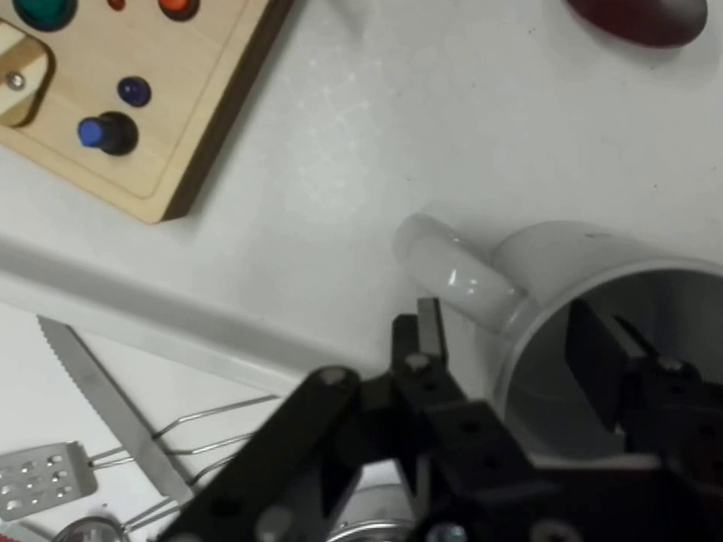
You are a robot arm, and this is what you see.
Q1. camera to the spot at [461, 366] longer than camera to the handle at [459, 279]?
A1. Yes

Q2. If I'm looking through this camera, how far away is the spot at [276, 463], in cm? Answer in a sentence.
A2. The z-distance from the camera to the spot at [276, 463] is 9.6 cm.

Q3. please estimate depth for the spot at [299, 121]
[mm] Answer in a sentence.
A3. The spot at [299, 121] lies at roughly 229 mm from the camera.

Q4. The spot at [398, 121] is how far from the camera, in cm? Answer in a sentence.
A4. The distance from the camera to the spot at [398, 121] is 22.4 cm.

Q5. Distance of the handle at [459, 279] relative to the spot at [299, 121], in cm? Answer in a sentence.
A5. In the real scene, the spot at [299, 121] and the handle at [459, 279] are separated by 11.0 cm, point to point.

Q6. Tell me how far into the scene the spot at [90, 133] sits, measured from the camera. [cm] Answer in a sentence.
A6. From the viewpoint of this photo, the spot at [90, 133] is 19.2 cm away.

